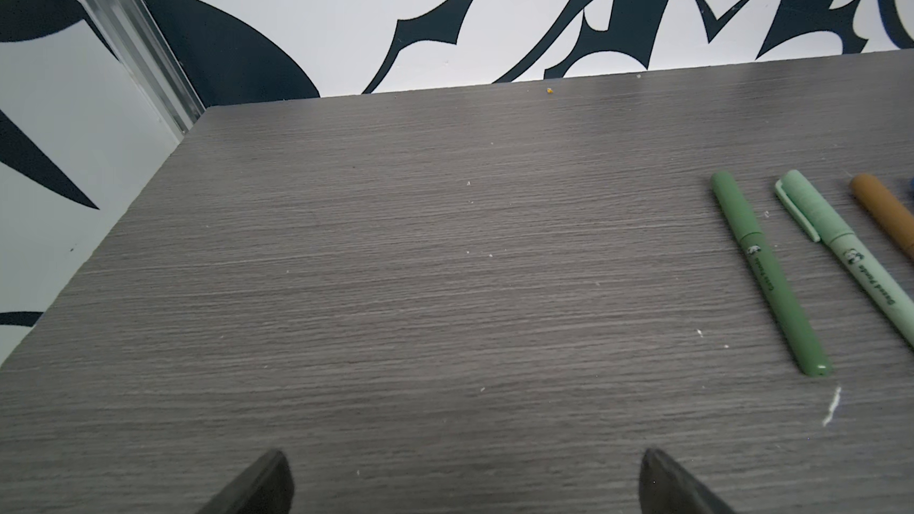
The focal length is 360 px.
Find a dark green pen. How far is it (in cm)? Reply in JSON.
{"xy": [789, 314], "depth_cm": 18.2}
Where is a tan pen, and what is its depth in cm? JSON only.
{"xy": [871, 196], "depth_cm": 22.9}
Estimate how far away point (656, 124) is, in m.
0.317
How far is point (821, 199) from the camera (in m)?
0.225
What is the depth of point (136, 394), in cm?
19.0
